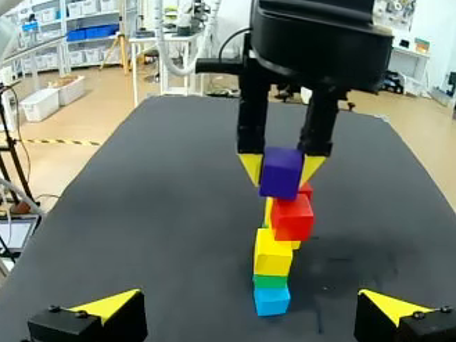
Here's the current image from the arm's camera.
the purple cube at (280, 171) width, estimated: 3.1 centimetres
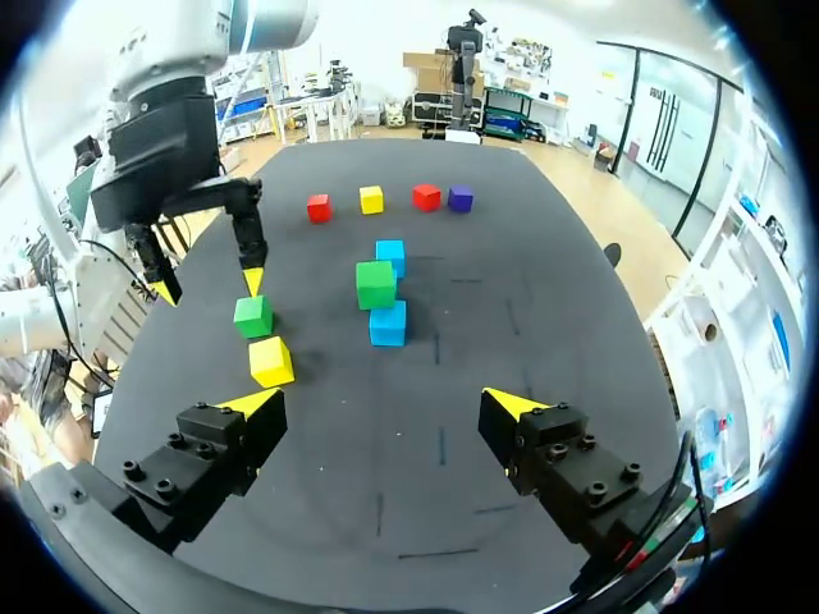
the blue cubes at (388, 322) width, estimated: 3.1 centimetres
